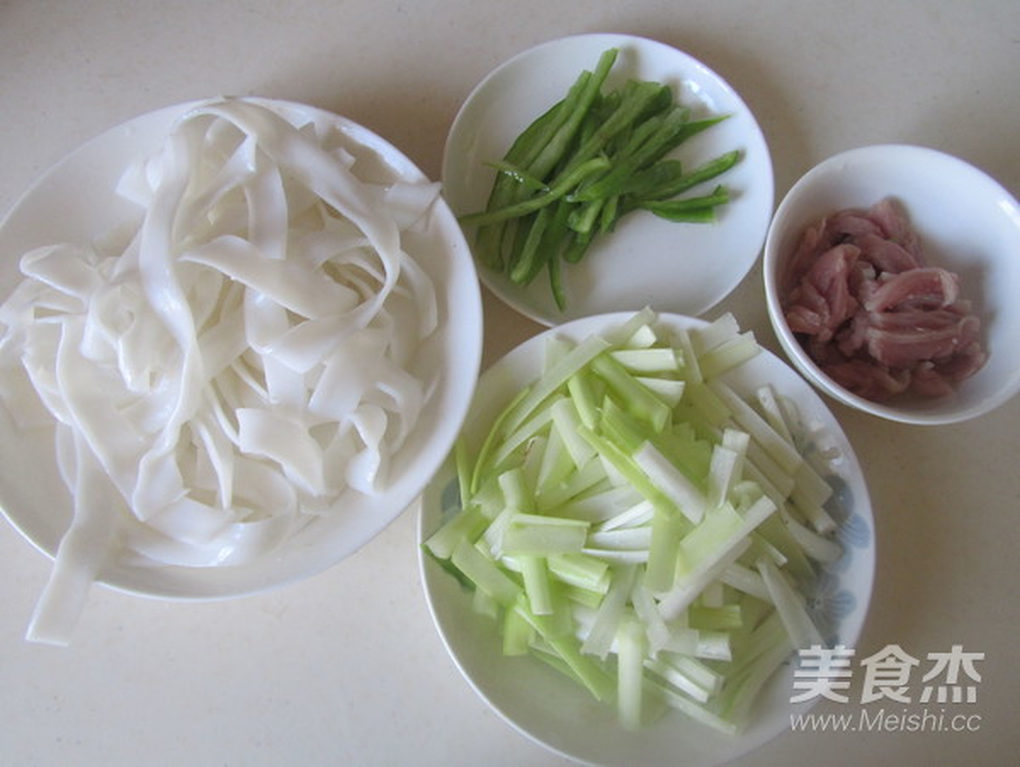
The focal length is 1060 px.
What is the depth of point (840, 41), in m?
0.459
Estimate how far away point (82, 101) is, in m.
0.447
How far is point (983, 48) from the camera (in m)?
0.458
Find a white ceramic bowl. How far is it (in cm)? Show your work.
Position in the image: (636, 235)
Opposite edges: (473, 92), (752, 262)
Size in the image = √((752 − 473)² + (262 − 92)²) = 327 px
Physical size ≈ 13.0 cm
Distance = focal length × physical size / size in the image = 1060 × 13.0 / 327 = 42.1 cm
